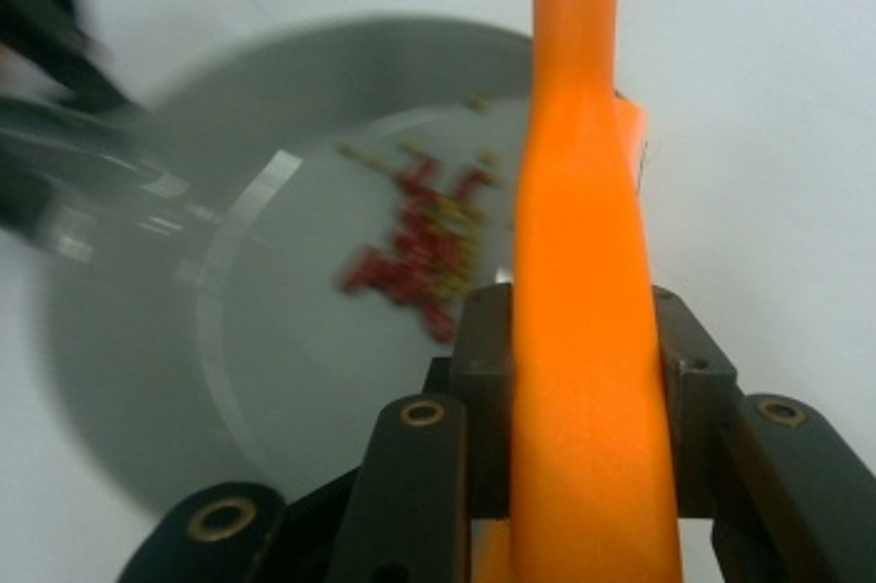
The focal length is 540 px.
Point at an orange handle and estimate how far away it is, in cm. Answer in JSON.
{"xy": [591, 482], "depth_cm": 7.2}
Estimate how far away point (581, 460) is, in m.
0.074
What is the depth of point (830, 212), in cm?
17.6
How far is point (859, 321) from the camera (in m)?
0.158
